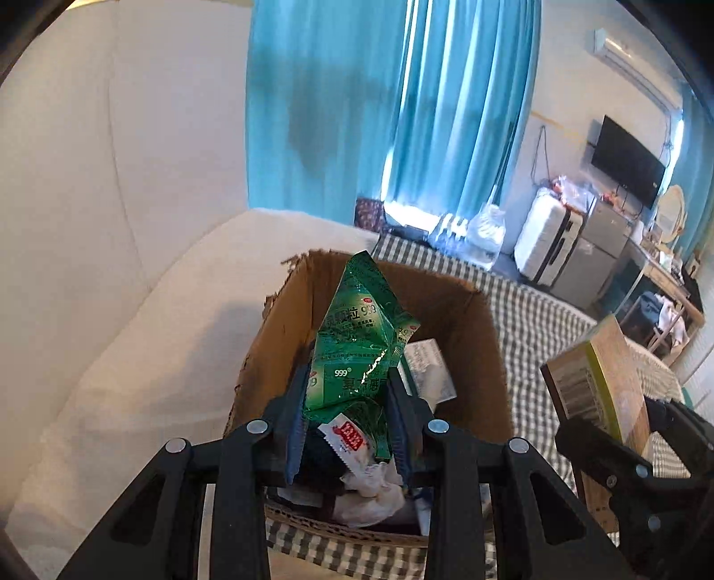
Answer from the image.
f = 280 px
Query: Of the spot at [545, 164] and the spot at [225, 105], which one is farther from the camera?
Result: the spot at [545, 164]
Query: Of the spot at [355, 156] and the spot at [155, 340], which one is farther from the camera?
Result: the spot at [355, 156]
Query: Of the spot at [294, 438] and the spot at [487, 139], which one is farther from the camera?
Result: the spot at [487, 139]
Query: Need depth of the spot at [439, 399] from the camera.
Result: 25.7 cm
